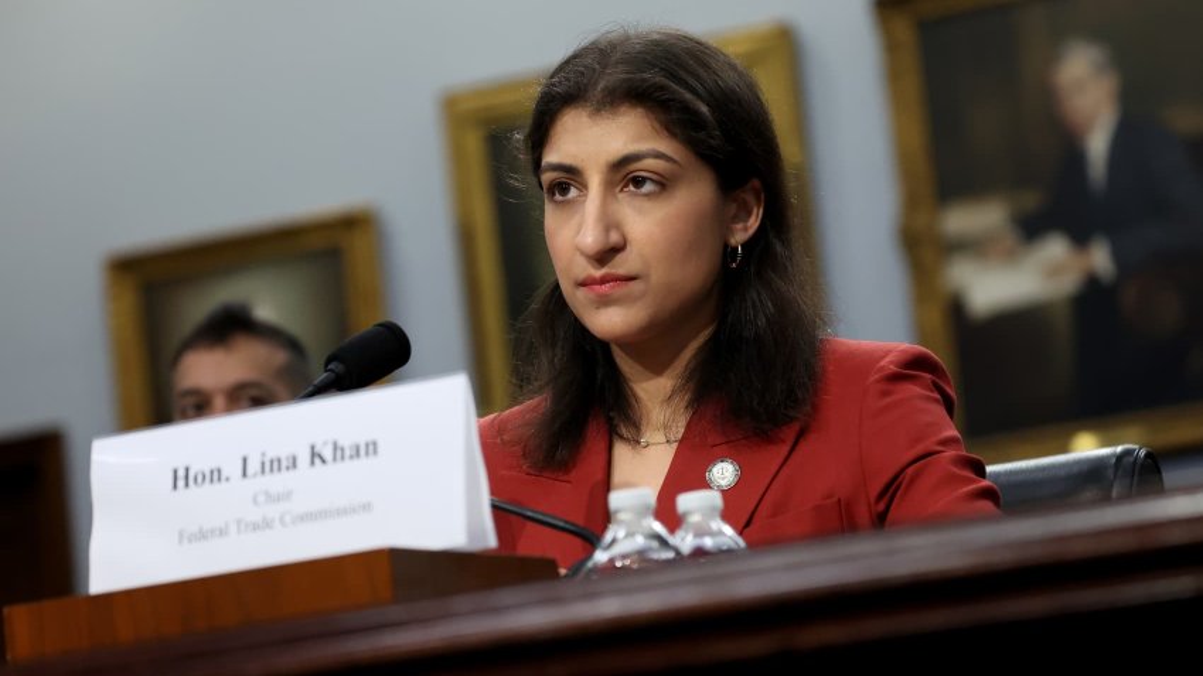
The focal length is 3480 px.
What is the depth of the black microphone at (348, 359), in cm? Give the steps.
Opposite edges: (299, 397), (408, 336)
Real span across the view ≈ 18.1 cm
Span in the image = √((408 − 299)² + (397 − 336)²) = 125 px
Depth = focal length × real span ÷ span in the image = 3480 × 18.1 ÷ 125 = 503.9 cm
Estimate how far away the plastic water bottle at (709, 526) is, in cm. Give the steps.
Opposite edges: (673, 540), (744, 540)
Real span across the view ≈ 8.2 cm
Span in the image = 744 − 673 = 71 px
Depth = focal length × real span ÷ span in the image = 3480 × 8.2 ÷ 71 = 401.9 cm
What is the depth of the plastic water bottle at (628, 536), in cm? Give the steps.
Opposite edges: (589, 555), (681, 555)
Real span across the view ≈ 10.6 cm
Span in the image = 681 − 589 = 92 px
Depth = focal length × real span ÷ span in the image = 3480 × 10.6 ÷ 92 = 401.0 cm
